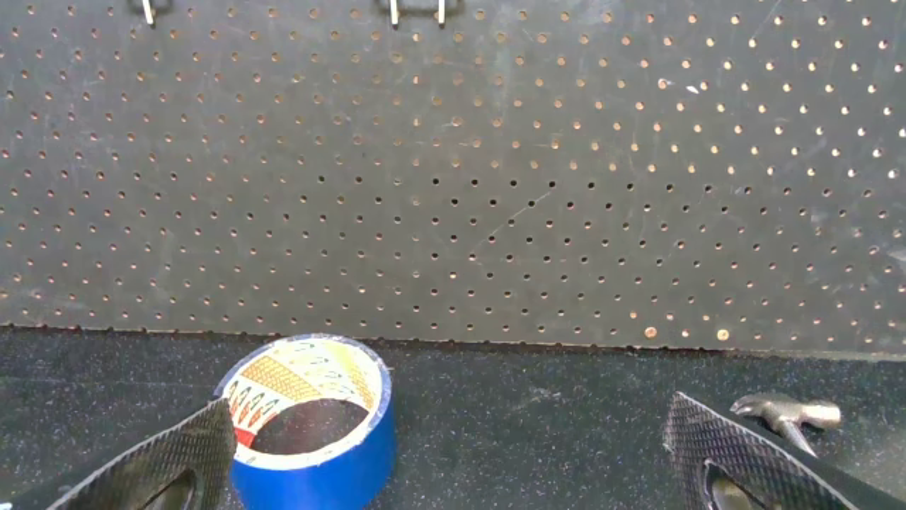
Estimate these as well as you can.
Would the hammer near (x=789, y=412) have to move leftward in the image to sit directly above or below the tape roll near (x=313, y=427)?
Answer: yes
Pulling a string tight with the tape roll near (x=313, y=427) as the anchor and the hammer near (x=789, y=412) as the far end, which way does it stretch in the image, right or left?
Answer: right
